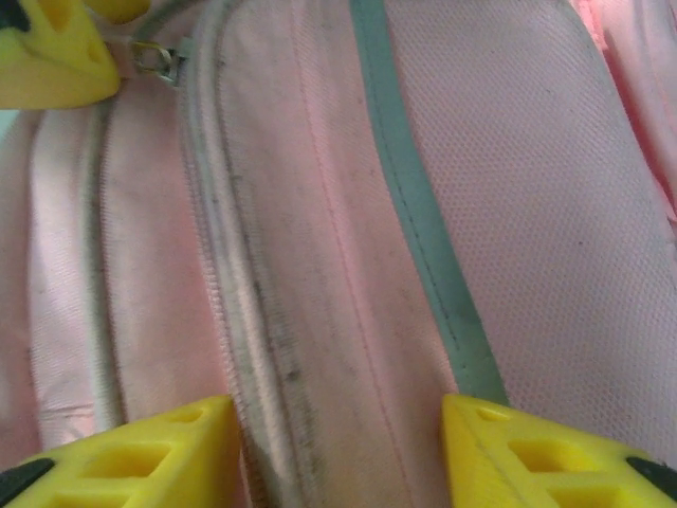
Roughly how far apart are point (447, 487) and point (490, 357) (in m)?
0.033

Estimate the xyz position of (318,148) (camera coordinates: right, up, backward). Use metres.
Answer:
(-0.005, 0.029, -0.109)

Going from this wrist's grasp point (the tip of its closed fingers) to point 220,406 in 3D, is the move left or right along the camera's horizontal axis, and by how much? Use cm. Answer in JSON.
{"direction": "left", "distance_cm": 2.4}

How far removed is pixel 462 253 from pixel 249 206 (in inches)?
2.19

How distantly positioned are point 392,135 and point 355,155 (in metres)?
0.012

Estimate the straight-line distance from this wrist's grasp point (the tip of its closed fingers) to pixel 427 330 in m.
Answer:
0.030

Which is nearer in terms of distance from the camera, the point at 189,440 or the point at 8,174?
the point at 189,440

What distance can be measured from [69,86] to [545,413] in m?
0.136

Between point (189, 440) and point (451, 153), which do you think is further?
point (451, 153)

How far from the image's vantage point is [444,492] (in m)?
0.097

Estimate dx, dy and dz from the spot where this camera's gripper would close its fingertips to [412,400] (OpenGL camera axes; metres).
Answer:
(0.017, 0.001, -0.006)

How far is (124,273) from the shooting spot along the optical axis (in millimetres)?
104

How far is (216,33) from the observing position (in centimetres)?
10.6

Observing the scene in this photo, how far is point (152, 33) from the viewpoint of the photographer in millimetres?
114

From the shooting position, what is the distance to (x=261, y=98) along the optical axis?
0.106 metres

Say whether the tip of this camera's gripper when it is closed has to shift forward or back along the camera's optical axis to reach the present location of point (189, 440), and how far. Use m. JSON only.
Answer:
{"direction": "back", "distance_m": 0.024}

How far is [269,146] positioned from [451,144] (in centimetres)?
4.9

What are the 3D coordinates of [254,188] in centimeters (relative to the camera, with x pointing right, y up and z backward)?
(-2.0, 1.7, -9.9)

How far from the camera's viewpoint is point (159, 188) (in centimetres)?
11.0

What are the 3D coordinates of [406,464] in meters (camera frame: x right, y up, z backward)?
(0.016, -0.047, -0.095)

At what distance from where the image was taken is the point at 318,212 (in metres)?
0.105

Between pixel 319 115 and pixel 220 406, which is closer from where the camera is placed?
pixel 220 406

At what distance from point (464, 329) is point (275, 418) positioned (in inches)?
2.02

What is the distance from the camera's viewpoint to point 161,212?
10.9 cm

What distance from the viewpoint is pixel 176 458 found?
0.210 ft
